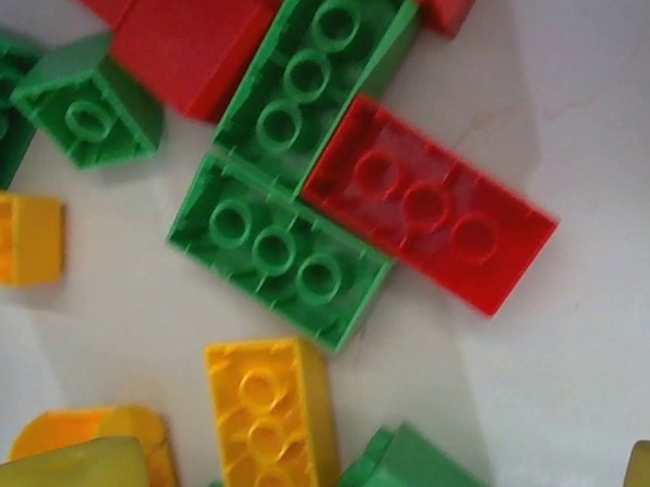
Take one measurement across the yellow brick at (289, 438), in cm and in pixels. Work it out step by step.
Actual span: about 3.7 cm
Endpoints: (219, 448), (335, 433)
Span in the image = sqrt((335 - 219)^2 + (448 - 433)^2) = 117 px
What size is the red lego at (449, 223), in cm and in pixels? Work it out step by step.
Actual span: about 6.3 cm
Endpoints: (329, 144), (524, 272)
Span in the image = sqrt((524 - 329)^2 + (272 - 144)^2) = 233 px
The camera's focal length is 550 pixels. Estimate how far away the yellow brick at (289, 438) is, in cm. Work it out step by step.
Distance from the camera = focal length * actual span / span in the image = 550 * 3.7 / 117 = 17.4 cm
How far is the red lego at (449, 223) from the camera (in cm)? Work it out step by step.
Distance from the camera = focal length * actual span / span in the image = 550 * 6.3 / 233 = 14.9 cm
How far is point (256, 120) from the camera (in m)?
0.16
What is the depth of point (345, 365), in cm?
18.1
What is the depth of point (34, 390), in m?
0.21
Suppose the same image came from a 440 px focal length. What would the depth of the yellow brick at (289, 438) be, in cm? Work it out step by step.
Distance from the camera = focal length * actual span / span in the image = 440 * 3.7 / 117 = 13.9 cm
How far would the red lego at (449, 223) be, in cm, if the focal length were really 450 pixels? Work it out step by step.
Distance from the camera = focal length * actual span / span in the image = 450 * 6.3 / 233 = 12.2 cm
